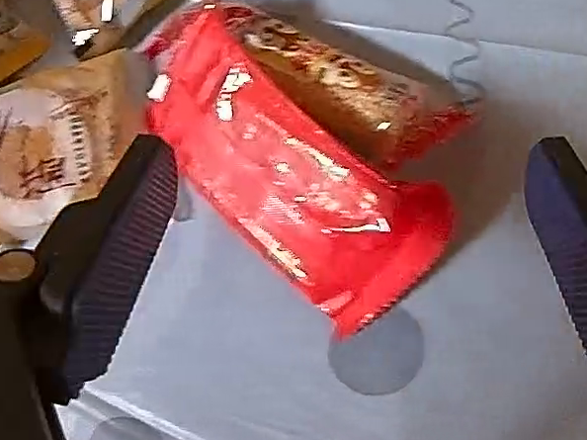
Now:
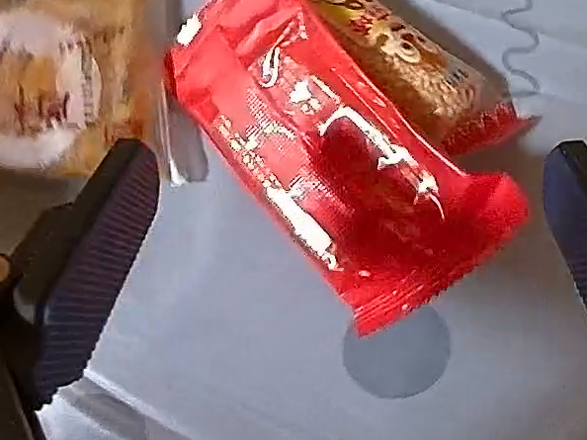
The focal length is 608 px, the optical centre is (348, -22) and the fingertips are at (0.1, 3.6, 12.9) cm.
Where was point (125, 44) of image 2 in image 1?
[107, 108]
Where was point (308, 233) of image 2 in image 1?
[280, 253]
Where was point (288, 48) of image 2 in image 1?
[236, 94]
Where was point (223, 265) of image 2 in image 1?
[211, 290]
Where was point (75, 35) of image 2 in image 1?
[64, 105]
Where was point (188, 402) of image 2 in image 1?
[195, 415]
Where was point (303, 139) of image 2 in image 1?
[260, 172]
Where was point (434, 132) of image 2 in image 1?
[373, 149]
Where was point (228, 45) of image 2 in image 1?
[190, 97]
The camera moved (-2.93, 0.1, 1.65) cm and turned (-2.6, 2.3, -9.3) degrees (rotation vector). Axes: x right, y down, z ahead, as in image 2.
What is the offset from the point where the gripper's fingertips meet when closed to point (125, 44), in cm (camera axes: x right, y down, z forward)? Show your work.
Same point in image 1: (107, 108)
Lens distortion: too large to triangulate
Depth ≈ 18.8 cm
Right of the camera ≈ -7.3 cm
Down from the camera ≈ 2.2 cm
From the fingertips = (right, down, depth) - fingertips = (-7.3, 2.2, 18.8) - (0.1, 3.6, 12.9) = (-7.4, -1.4, 5.9) cm
Between the fingers? no
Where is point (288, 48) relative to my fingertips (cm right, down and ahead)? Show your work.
Same point in image 1: (236, 94)
Lens distortion: small
Without the rotation = (236, 94) rotated by (2.6, -2.3, 9.3) degrees = (196, 45)
Shift in x = 196 - 288 = -92 px
Pixels from centre = 196 - 348 = -152 px
Depth = (focal length · move right - pixels from centre · move ahead) / shift = (608 · (-2.93) - (-152) · 1.65) / (-92) = (-1781.44 - (-250.8)) / (-92) = -1530.64 / (-92) = 16.6 cm
Right of the camera = (x - centre x) · depth / focal length = (288 - 348) · 16.6 / 608 = -1.6 cm
Down from the camera = (y - centre y) · depth / focal length = (48 - (-22)) · 16.6 / 608 = 1.9 cm
From the fingertips = (right, down, depth) - fingertips = (-1.6, 1.9, 16.6) - (0.1, 3.6, 12.9) = (-1.7, -1.7, 3.7) cm
Between the fingers? no
